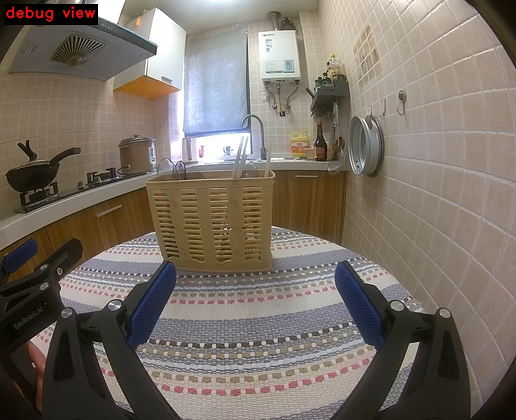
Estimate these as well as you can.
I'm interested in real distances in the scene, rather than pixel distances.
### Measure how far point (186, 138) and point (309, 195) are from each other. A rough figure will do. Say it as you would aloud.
one thousand one hundred nineteen millimetres

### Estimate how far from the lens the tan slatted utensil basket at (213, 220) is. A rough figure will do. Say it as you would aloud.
two hundred sixty-five millimetres

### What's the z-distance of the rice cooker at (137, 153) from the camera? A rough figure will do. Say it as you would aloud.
one thousand sixty-six millimetres

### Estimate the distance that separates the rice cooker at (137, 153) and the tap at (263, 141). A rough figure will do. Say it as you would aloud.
nine hundred sixty-nine millimetres

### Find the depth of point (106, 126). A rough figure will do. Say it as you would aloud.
one thousand twenty-seven millimetres

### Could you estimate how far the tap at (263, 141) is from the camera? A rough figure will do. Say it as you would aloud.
one thousand five hundred fifty-six millimetres

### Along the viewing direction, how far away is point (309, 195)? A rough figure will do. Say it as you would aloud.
one thousand two hundred nineteen millimetres

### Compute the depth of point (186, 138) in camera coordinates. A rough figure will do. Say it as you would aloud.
one thousand five hundred thirty-nine millimetres

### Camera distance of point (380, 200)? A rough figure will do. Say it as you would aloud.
six hundred sixty-nine millimetres

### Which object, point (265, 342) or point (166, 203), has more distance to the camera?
point (166, 203)

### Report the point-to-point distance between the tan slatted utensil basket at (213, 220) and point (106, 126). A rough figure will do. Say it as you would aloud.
one thousand four hundred twenty-three millimetres

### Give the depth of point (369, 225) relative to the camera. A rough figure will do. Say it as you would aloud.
seven hundred seventy-eight millimetres

